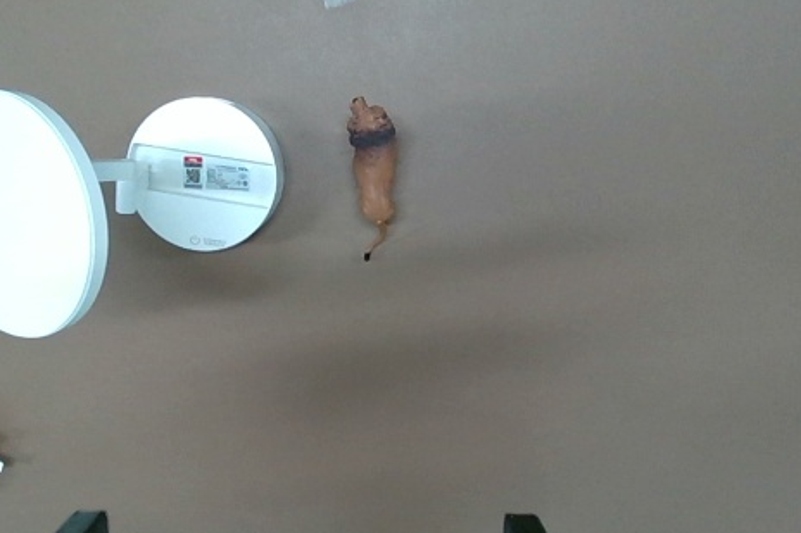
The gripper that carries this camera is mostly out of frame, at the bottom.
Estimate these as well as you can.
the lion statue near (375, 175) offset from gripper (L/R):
0.028 meters right
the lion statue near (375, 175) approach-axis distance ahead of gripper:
0.331 meters
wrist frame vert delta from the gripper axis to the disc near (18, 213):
0.079 meters up
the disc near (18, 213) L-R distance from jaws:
0.146 meters left
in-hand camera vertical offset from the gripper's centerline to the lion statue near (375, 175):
0.107 meters up
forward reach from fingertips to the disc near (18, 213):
0.155 meters
